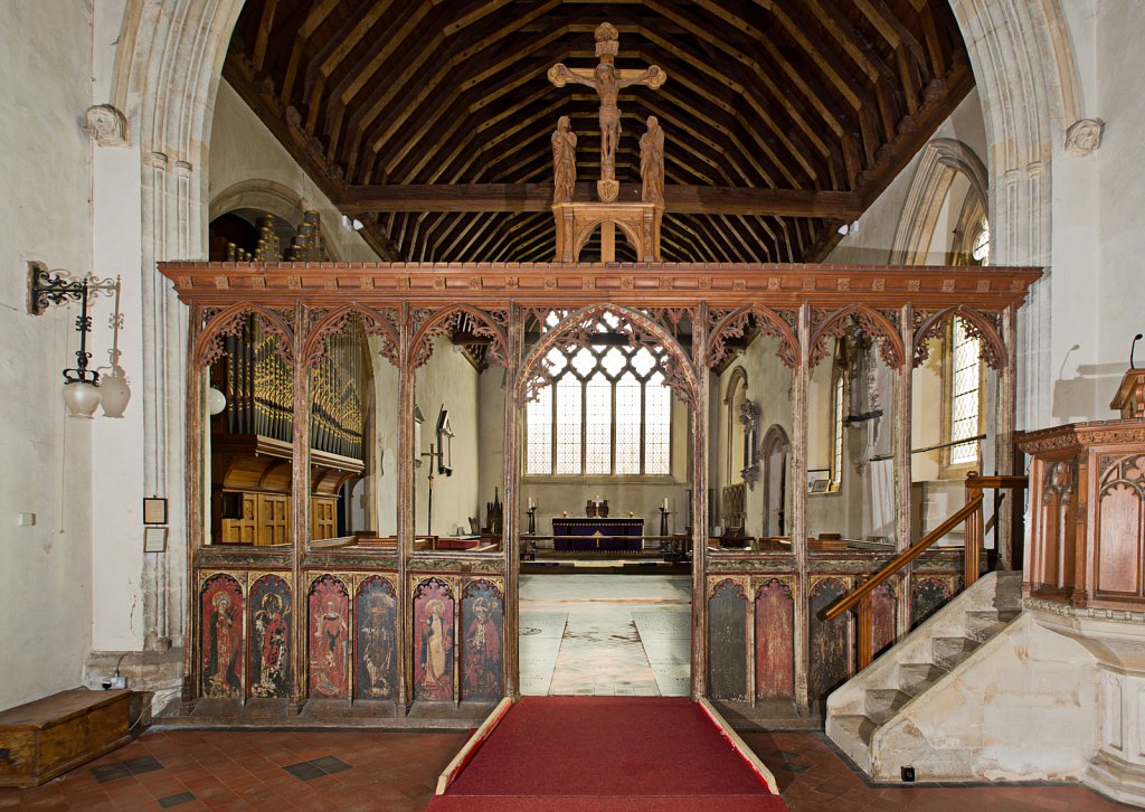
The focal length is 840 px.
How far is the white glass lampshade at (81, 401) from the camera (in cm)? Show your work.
Edge pixels: (62, 395), (100, 395)
True size ≈ 21.7 cm
Size in pixels = 100 − 62 = 38 px
Depth = focal length × true size ÷ size in pixels = 840 × 21.7 ÷ 38 = 479.7 cm
